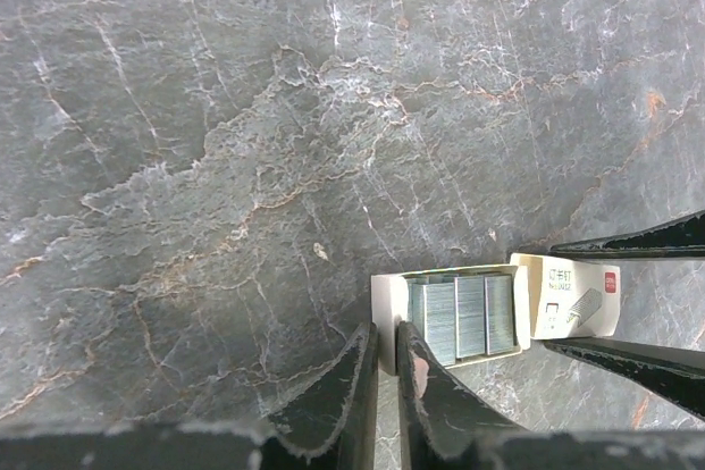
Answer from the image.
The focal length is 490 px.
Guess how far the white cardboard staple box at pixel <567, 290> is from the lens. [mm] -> 184
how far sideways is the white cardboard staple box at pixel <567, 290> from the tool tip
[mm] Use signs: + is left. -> -68
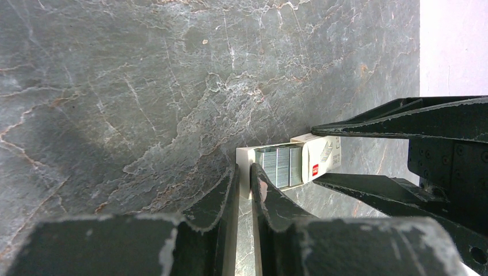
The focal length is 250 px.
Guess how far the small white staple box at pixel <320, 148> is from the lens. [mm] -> 188
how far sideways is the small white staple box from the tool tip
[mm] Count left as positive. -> -57
